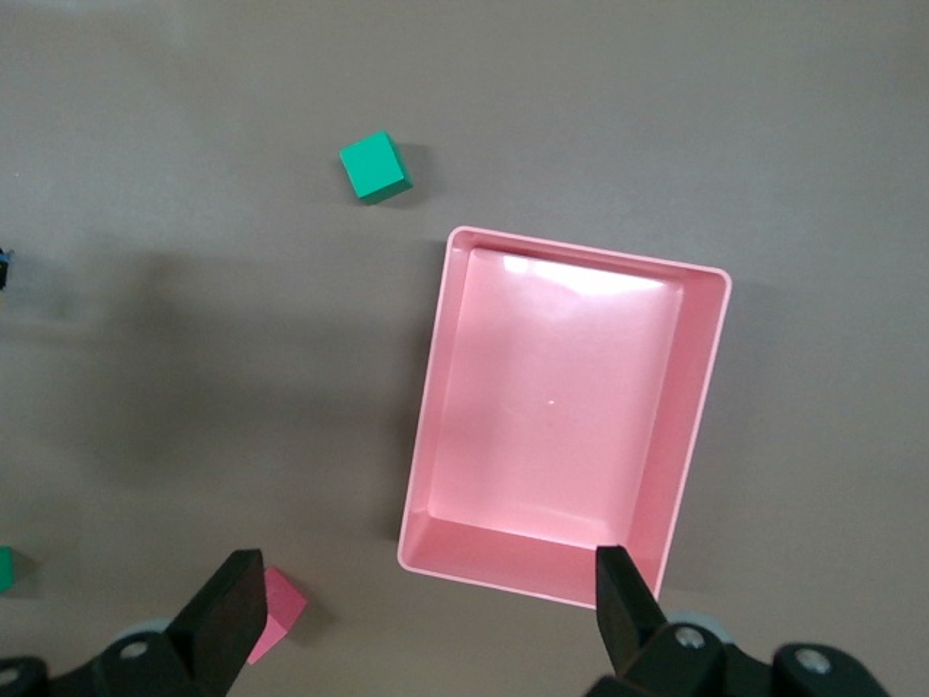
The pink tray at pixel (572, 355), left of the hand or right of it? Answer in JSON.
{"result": "right"}
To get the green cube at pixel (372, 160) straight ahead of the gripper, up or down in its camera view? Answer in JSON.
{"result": "up"}
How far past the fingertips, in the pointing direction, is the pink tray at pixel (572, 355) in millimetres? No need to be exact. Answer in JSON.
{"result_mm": 420}
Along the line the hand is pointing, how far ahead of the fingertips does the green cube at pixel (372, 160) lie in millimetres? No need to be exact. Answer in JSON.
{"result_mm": 390}
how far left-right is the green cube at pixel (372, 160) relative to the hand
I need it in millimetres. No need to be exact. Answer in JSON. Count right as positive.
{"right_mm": -75}
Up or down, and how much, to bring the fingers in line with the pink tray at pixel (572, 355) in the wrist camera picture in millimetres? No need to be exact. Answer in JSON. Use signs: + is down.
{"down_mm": -7}
